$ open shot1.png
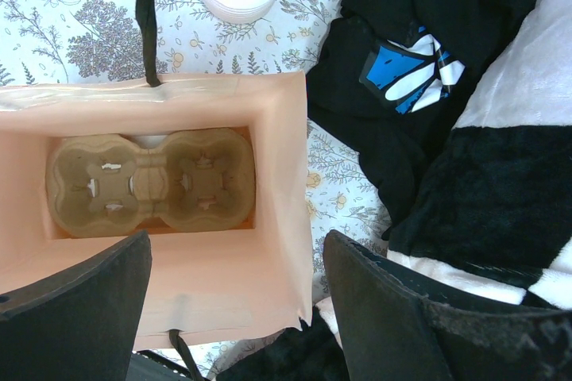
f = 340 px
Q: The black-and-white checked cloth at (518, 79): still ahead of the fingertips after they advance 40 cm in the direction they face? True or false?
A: false
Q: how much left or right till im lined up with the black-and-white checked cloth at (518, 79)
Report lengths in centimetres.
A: right 26.1 cm
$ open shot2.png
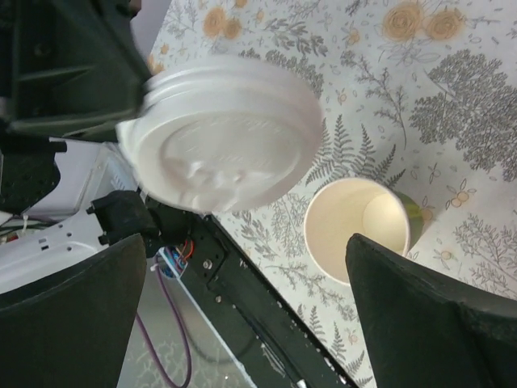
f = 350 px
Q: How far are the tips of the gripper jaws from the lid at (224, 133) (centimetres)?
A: about 4.7 cm
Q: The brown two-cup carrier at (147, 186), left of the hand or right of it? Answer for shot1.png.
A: left
